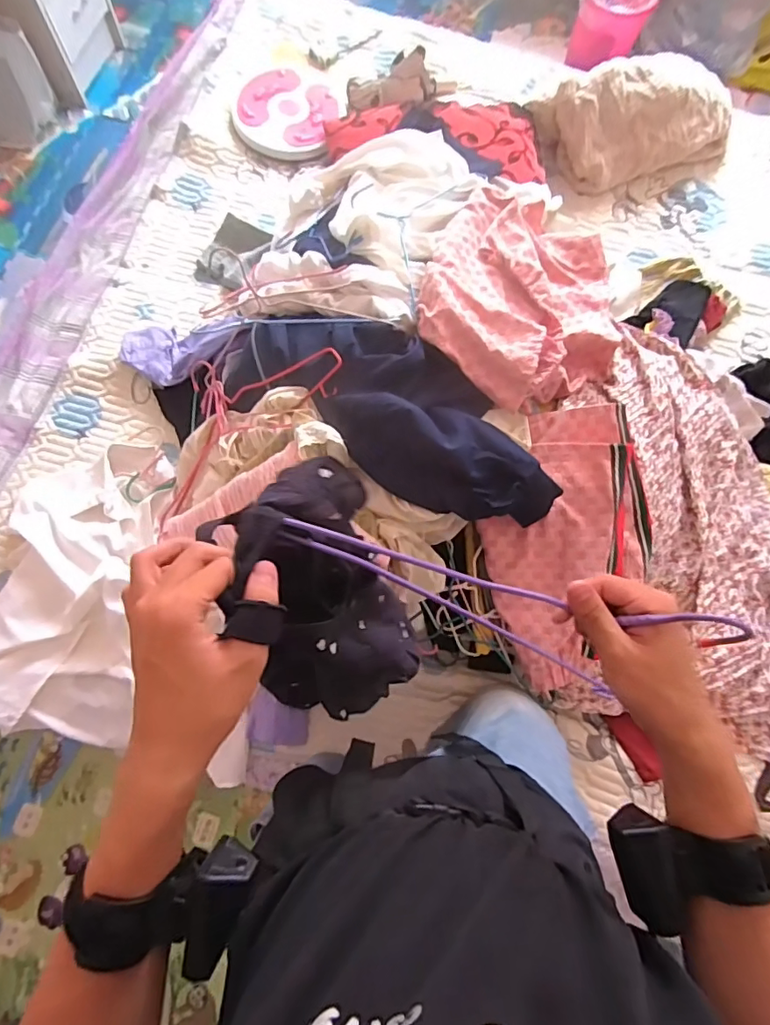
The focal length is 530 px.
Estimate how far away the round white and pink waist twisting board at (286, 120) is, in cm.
125.1
